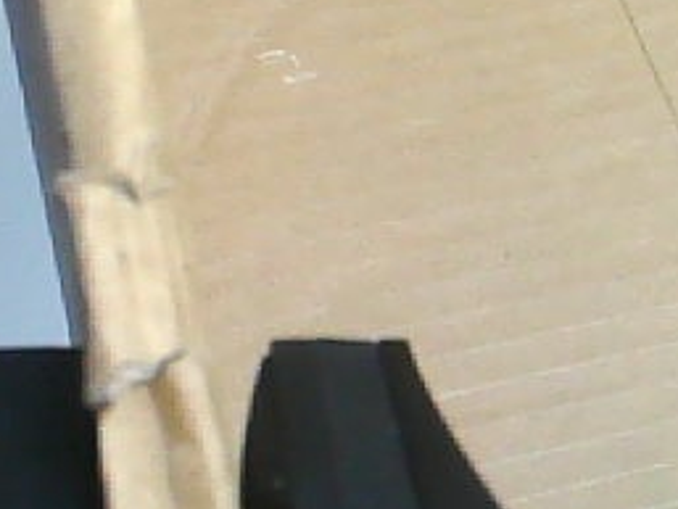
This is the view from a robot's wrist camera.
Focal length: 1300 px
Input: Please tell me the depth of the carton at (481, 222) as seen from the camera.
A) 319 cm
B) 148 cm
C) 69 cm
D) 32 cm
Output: D)
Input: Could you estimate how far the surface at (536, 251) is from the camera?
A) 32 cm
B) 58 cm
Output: A)
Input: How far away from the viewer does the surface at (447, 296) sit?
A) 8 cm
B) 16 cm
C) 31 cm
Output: C)
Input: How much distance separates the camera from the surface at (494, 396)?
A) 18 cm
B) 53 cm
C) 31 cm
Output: C)
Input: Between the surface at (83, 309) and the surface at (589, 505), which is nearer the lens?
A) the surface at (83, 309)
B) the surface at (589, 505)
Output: A)
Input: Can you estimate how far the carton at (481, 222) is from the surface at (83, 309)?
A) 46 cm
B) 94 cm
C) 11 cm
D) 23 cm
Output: D)
